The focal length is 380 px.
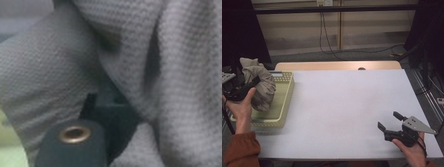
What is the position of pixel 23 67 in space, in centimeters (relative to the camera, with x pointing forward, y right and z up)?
(10.8, -2.4, 0.5)

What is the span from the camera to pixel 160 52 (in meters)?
0.08

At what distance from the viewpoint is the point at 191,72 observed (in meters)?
0.08

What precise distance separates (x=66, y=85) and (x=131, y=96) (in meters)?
0.03

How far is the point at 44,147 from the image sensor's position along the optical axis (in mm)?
72

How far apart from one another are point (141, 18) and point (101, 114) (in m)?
0.02

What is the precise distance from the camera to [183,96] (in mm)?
75

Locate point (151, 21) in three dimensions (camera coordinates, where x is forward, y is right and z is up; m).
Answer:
(0.077, 0.009, 0.013)

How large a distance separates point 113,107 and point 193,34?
0.076ft

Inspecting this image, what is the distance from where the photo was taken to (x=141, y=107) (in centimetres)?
8.2

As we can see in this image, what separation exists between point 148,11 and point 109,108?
0.88 inches

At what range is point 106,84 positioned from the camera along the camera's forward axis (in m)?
0.09

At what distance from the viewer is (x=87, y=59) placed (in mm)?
101

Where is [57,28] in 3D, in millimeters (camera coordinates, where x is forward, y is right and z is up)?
(104, -14, 15)

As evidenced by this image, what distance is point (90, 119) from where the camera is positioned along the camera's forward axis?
0.08 m

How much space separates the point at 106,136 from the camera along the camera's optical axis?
0.08m
